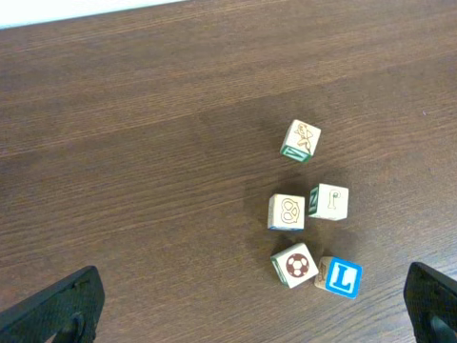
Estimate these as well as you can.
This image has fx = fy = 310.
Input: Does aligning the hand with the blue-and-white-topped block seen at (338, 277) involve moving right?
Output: Yes
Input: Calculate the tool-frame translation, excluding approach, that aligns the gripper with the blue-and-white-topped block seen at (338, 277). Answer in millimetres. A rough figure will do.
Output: 75mm to the right and 138mm down
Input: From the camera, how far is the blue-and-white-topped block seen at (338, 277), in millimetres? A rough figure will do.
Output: 281mm
